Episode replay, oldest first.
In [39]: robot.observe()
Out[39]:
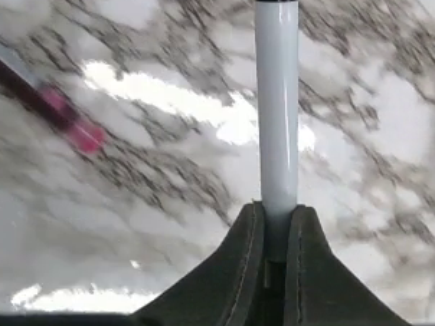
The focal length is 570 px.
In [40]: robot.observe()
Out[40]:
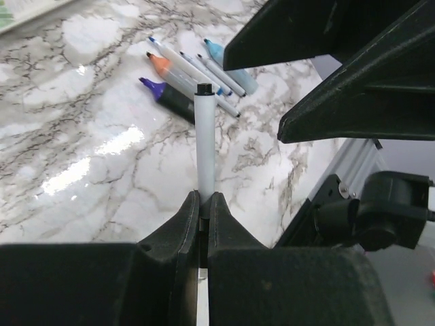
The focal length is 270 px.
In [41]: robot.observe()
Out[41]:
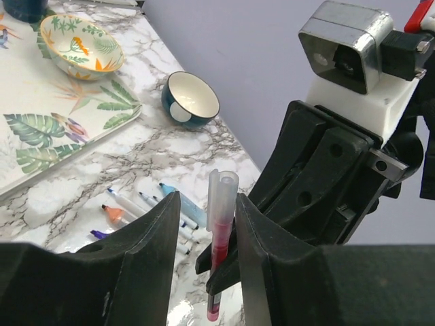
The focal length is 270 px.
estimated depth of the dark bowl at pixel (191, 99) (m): 0.538
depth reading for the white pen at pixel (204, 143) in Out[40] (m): 0.129
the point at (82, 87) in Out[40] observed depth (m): 0.263
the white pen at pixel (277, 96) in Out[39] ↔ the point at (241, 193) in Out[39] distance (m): 0.116
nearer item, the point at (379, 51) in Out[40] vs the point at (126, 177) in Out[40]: point at (379, 51) in Out[40]
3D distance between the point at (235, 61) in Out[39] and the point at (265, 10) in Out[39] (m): 0.108
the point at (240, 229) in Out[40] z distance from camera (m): 0.093
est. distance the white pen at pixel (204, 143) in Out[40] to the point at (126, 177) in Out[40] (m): 0.163
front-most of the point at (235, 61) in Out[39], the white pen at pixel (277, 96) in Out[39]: white pen at pixel (277, 96) in Out[39]
